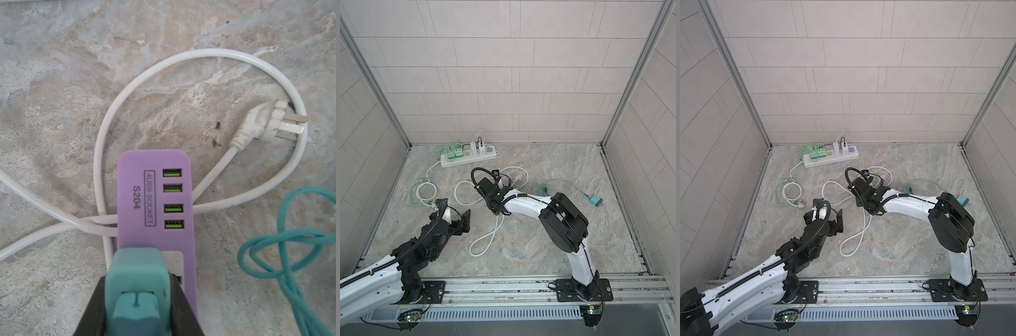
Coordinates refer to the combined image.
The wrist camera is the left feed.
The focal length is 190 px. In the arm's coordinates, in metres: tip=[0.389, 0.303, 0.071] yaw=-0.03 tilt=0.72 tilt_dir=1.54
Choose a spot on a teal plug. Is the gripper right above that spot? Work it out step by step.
Teal plug: at (137, 279)
Spot straight below the gripper: (138, 289)
Offset right in the image ≈ 0.000 m
Offset up in the image ≈ 0.009 m
Image right, in the arm's axes = (cos(yaw), sin(yaw)) = (cos(-0.03), sin(-0.03)) = (1.000, -0.030)
Image up, in the arm's axes = (-sin(yaw), cos(yaw)) = (0.030, 1.000)
Move = offset right × image right + offset up × image up = 0.000 × (1.000, -0.030) + 0.009 × (0.030, 1.000) = (0.000, 0.009) m
New position = tip + move = (0.389, 0.303) + (0.000, 0.009) = (0.389, 0.312) m
Distance to move = √(0.000² + 0.009²) = 0.009 m
Lined up (within 0.02 m)? 0.009 < 0.02, so yes
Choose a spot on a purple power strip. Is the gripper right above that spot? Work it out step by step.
Purple power strip: at (152, 197)
Spot straight below the gripper: (138, 289)
Offset right in the image ≈ 0.009 m
Offset up in the image ≈ 0.046 m
Image right, in the arm's axes = (cos(yaw), sin(yaw)) = (cos(-0.03), sin(-0.03)) = (1.000, -0.030)
Image up, in the arm's axes = (-sin(yaw), cos(yaw)) = (0.030, 1.000)
Move = offset right × image right + offset up × image up = 0.009 × (1.000, -0.030) + 0.046 × (0.030, 1.000) = (0.010, 0.046) m
New position = tip + move = (0.389, 0.303) + (0.010, 0.046) = (0.399, 0.349) m
Distance to move = √(0.010² + 0.046²) = 0.047 m
Lined up (within 0.02 m)? 0.047 ≥ 0.02, so no
